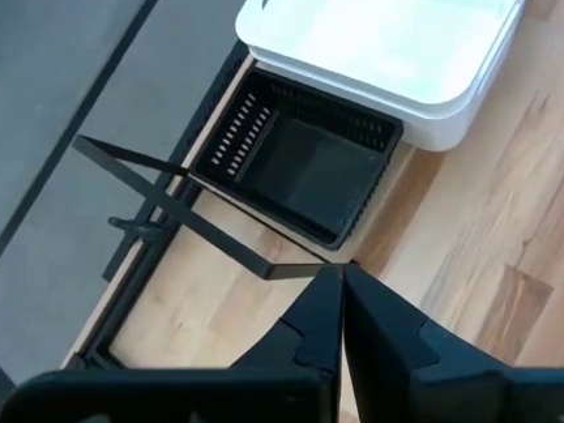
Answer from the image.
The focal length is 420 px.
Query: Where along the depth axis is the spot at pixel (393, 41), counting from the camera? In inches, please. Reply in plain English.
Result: Its depth is about 15.5 in.
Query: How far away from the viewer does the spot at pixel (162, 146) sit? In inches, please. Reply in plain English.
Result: Roughly 64.4 in from the viewpoint.
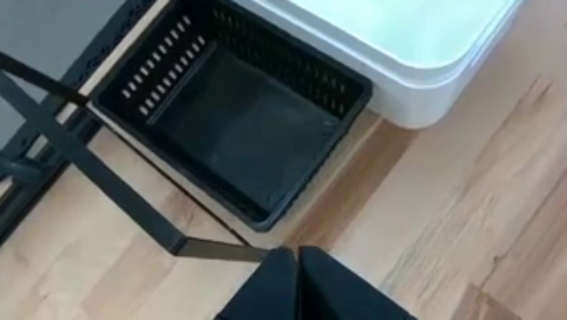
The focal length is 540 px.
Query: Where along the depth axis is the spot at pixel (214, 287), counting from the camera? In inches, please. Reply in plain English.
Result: Its depth is about 16.5 in.
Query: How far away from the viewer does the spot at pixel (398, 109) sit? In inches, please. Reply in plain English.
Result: Roughly 14.8 in from the viewpoint.
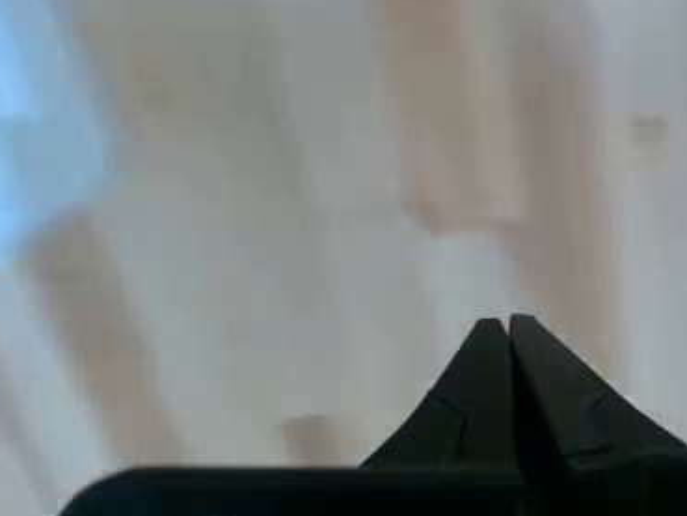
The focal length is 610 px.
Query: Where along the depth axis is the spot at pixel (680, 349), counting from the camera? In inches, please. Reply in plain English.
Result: Its depth is about 10.5 in.
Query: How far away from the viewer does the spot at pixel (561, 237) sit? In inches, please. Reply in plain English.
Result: Roughly 10.0 in from the viewpoint.
